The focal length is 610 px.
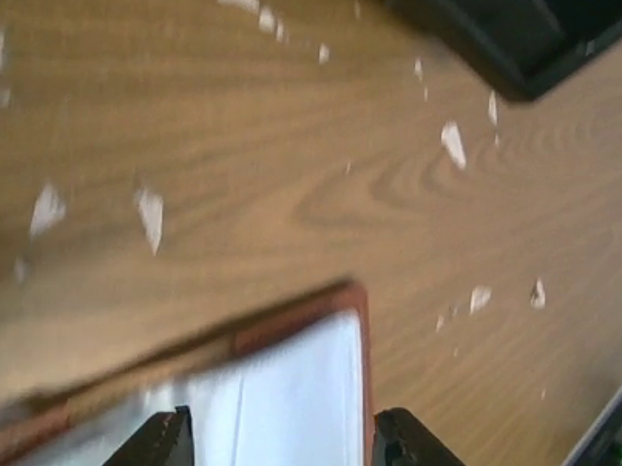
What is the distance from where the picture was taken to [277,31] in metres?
0.157

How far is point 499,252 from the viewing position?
0.273 metres

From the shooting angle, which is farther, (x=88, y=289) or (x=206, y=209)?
(x=206, y=209)

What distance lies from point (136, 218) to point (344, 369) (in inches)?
3.21

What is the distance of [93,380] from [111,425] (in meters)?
0.010

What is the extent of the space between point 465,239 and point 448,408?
0.227 feet

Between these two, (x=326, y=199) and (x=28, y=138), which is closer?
(x=28, y=138)

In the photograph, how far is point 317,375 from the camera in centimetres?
17.1

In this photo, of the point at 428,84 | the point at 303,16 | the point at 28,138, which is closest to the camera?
the point at 28,138

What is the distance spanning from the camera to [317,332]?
0.167 metres

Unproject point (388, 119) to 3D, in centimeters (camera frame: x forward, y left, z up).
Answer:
(19.8, -2.5, 3.7)

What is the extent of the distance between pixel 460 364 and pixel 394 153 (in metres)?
0.103

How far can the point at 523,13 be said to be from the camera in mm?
170

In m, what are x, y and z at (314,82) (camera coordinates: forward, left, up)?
(0.170, -0.001, 0.042)

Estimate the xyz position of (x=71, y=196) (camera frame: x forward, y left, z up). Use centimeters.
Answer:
(11.9, 4.8, 0.7)

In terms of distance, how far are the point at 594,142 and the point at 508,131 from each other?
116 mm

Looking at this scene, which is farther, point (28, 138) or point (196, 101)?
point (196, 101)

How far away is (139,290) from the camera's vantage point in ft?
0.439

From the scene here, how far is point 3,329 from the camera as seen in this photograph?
0.112 metres

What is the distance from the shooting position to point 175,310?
0.142 metres

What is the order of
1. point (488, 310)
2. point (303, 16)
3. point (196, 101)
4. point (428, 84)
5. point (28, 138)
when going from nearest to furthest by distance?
point (28, 138) < point (196, 101) < point (303, 16) < point (428, 84) < point (488, 310)

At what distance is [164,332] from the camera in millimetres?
140

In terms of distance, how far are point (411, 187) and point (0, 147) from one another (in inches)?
5.49
